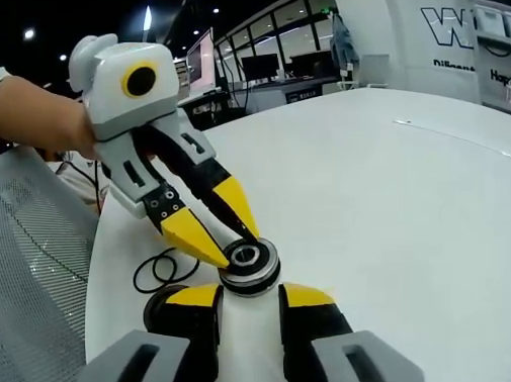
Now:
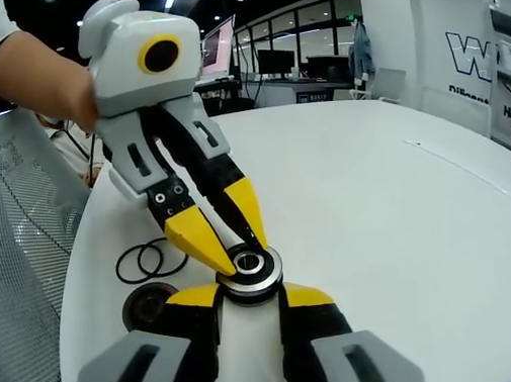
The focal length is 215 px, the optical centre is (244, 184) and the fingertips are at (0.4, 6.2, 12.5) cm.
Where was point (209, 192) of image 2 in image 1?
[203, 195]
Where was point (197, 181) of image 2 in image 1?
[191, 186]
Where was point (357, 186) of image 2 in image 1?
[351, 171]
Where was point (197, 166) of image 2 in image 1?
[189, 173]
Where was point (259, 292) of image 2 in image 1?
[257, 281]
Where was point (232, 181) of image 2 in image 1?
[219, 181]
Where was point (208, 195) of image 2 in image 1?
[203, 198]
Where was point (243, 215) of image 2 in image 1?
[233, 210]
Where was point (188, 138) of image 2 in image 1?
[178, 149]
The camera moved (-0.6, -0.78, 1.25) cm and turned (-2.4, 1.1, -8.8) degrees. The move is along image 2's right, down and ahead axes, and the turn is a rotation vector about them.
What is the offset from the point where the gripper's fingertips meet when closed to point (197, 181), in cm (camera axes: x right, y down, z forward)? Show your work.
Match in image 1: (191, 186)
Lens distortion: too large to triangulate
Depth by eye ≈ 15.2 cm
Right of the camera = (x - centre x) · depth / focal length = (197 - 244) · 15.2 / 215 = -3.3 cm
Down from the camera = (y - centre y) · depth / focal length = (181 - 184) · 15.2 / 215 = -0.2 cm
From the fingertips = (right, down, depth) - fingertips = (-3.3, -0.2, 15.2) - (0.4, 6.2, 12.5) = (-3.7, -6.4, 2.7) cm
If I closed now, would that point be between the fingertips? no
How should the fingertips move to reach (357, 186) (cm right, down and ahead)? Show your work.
Match in image 1: (351, 171)
Lens distortion: too large to triangulate
Depth by eye ≈ 22.9 cm
Right of the camera ≈ 13.4 cm
Down from the camera ≈ 0.3 cm
From the fingertips = (right, down, depth) - fingertips = (13.4, 0.3, 22.9) - (0.4, 6.2, 12.5) = (13.0, -5.9, 10.4) cm
If I closed now, would that point be between the fingertips? no
